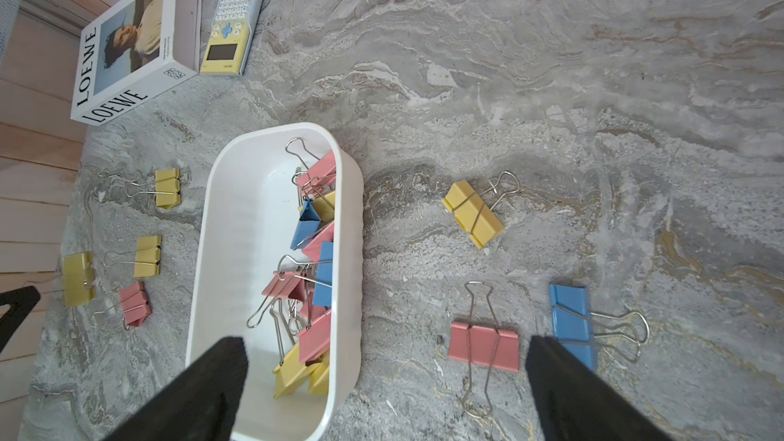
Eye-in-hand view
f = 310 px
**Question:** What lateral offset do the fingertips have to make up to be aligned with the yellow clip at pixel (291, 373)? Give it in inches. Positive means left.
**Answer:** 3.6

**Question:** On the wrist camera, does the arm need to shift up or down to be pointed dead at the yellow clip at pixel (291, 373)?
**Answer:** down

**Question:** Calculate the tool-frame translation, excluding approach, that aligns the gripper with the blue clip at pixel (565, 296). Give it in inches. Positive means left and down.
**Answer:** [-5.0, 3.4]

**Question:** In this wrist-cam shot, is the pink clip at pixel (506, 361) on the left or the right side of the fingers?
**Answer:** right

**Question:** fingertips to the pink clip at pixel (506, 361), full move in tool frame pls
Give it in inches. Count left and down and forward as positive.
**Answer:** [-3.4, 5.1, 3.4]

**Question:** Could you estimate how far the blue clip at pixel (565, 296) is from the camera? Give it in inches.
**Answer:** 8.9

